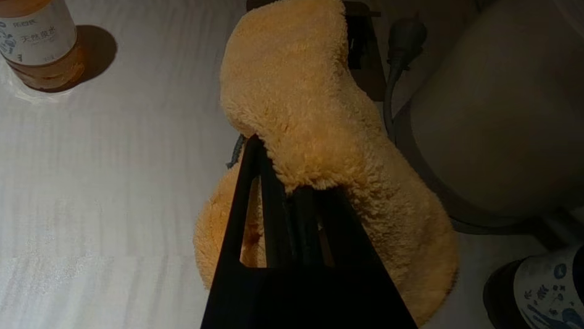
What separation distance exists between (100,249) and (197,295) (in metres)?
0.083

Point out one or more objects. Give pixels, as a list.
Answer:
- fluffy yellow-orange microfibre cloth (313,124)

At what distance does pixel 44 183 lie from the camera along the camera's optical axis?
0.306 metres

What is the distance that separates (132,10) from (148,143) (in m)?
0.162

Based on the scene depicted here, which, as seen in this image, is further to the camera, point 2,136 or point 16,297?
point 2,136

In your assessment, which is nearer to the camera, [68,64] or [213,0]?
[68,64]

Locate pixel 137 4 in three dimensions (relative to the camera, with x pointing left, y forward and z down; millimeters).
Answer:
(164, 407, -170)

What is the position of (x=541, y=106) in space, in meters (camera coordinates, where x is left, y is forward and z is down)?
(-0.140, 0.238, -0.033)

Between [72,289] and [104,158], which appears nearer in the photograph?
[72,289]

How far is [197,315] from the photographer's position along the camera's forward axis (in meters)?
0.288

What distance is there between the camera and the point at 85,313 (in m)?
0.272

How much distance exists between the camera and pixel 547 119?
23.9 cm

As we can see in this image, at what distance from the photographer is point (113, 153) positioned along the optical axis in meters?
0.329

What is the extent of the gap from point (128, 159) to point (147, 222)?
2.33 inches

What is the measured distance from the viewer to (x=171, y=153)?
0.339 m

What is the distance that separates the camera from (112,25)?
0.388m

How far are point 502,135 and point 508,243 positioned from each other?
13.8 centimetres

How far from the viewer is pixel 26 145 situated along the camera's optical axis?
317 mm
